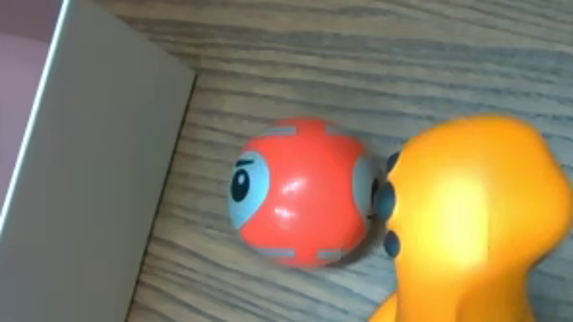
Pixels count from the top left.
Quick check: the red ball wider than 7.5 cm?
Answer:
nope
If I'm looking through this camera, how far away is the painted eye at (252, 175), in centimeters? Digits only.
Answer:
22.8
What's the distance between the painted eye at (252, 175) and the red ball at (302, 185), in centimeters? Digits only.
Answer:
1.9
